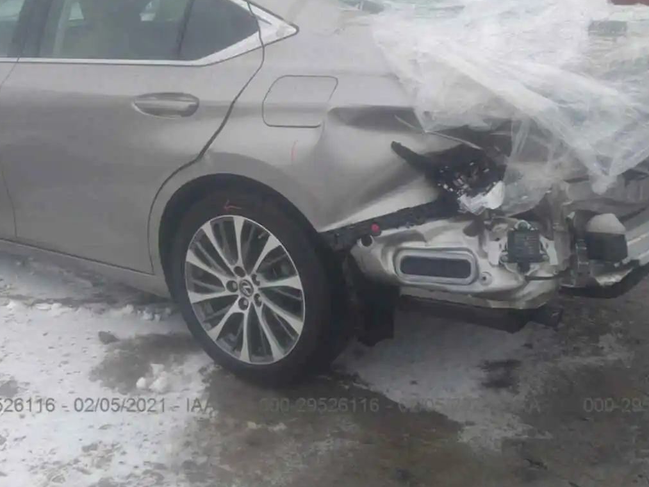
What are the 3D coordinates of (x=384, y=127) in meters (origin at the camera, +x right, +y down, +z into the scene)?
(0.20, -0.38, 3.23)

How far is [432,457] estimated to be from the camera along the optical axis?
11.1 feet

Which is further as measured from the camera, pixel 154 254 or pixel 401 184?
pixel 154 254

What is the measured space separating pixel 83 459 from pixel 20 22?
1991 millimetres

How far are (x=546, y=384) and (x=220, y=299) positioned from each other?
128cm

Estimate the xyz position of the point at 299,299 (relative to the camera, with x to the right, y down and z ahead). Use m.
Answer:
(-0.09, 0.20, 3.50)

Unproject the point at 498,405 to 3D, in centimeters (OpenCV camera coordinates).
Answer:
(63, 58, 372)

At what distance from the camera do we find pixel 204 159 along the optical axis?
11.7ft

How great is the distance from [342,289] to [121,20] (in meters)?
1.50

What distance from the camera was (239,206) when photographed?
353 centimetres

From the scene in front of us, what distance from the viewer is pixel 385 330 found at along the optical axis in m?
3.52

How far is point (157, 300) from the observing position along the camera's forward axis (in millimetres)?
4516

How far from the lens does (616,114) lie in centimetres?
317

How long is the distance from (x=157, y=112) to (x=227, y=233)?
542mm

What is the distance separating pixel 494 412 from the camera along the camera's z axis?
3666mm

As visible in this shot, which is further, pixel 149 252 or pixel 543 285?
pixel 149 252

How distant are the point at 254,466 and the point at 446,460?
2.09 ft

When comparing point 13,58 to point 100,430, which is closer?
point 100,430

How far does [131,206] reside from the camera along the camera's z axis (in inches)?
152

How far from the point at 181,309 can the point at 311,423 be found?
70 centimetres

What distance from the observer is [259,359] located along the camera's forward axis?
370cm
